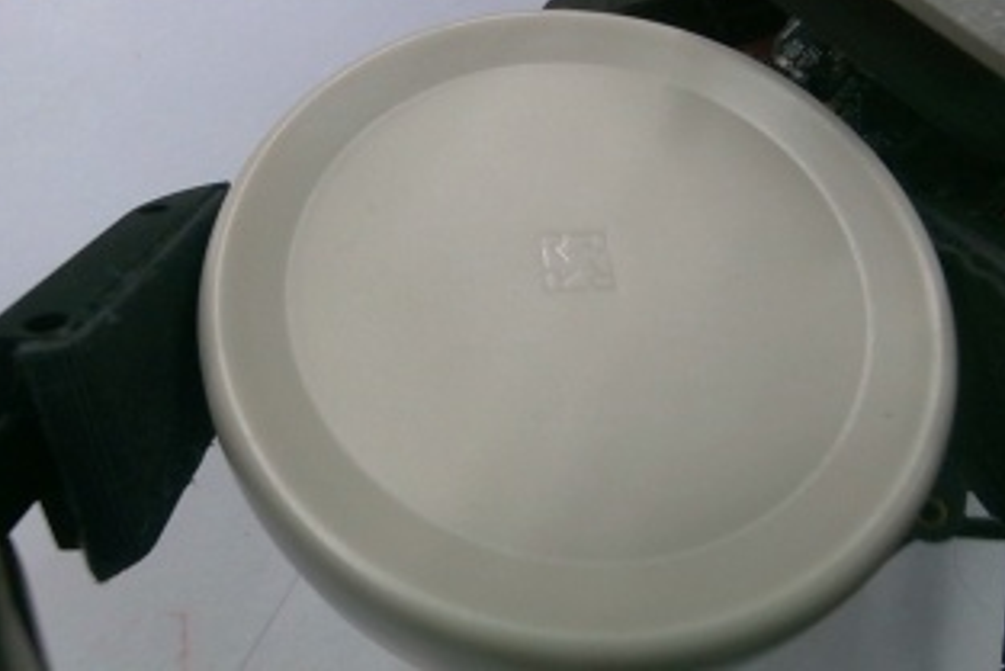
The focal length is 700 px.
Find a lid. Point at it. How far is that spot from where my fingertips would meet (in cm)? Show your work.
Where the fingertips would meet: pixel (544, 255), depth ≈ 10.8 cm
Lid: pixel (573, 287), depth ≈ 8.0 cm
Forward = object depth - fingertip depth = 8.0 - 10.8 = -2.8 cm
Right of the fingertips ≈ 0.2 cm
Down from the fingertips ≈ 0.5 cm
Distance = √(forward² + right² + down²) = √((-2.8)² + 0.2² + 0.5²) = 2.9 cm
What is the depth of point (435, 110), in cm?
9.0
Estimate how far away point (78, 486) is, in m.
0.068
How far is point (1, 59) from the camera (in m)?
0.329
